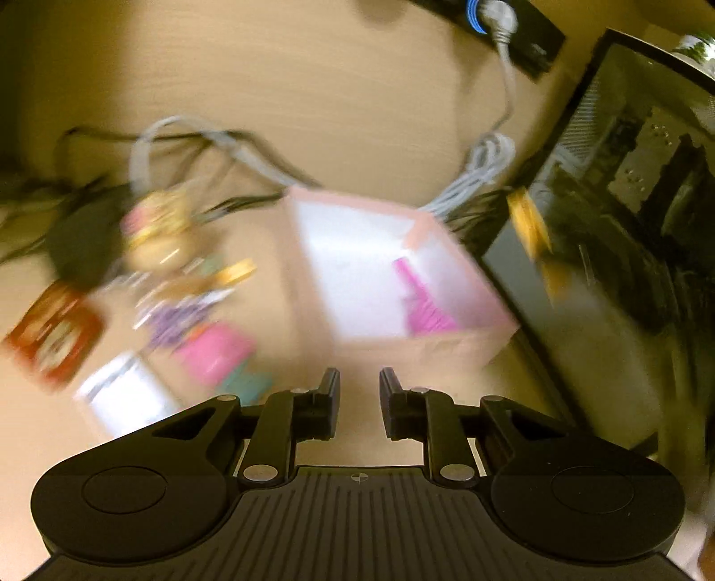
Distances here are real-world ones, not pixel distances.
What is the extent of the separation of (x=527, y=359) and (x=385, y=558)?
1.333ft

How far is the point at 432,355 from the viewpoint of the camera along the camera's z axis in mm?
265

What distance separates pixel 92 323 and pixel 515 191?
48.9cm

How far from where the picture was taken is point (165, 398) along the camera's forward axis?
0.184 meters

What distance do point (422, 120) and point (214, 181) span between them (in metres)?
0.257

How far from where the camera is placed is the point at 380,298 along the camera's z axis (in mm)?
355

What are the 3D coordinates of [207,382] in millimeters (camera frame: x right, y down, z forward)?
(-107, 61, 216)

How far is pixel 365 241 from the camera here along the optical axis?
40.5 centimetres

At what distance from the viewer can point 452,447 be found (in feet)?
0.228

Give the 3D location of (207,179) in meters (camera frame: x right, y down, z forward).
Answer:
(-0.171, -0.132, 0.337)

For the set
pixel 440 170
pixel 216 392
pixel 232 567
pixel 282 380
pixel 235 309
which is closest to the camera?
pixel 232 567

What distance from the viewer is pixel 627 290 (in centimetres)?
28.1

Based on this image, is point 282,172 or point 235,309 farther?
point 282,172

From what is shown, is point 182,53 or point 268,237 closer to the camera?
point 182,53

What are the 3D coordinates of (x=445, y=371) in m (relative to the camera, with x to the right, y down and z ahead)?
(0.082, 0.071, 0.302)

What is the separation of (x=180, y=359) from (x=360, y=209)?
248mm

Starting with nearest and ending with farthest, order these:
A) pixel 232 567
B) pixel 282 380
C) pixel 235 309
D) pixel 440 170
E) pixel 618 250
pixel 232 567 → pixel 282 380 → pixel 235 309 → pixel 618 250 → pixel 440 170

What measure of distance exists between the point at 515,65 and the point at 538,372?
39.7 cm

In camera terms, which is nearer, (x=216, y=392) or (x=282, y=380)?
(x=216, y=392)

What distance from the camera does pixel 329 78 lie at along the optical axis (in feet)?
0.978

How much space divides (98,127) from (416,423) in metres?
0.387

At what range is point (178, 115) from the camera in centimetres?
27.1

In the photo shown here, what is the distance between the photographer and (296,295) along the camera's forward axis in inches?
10.95
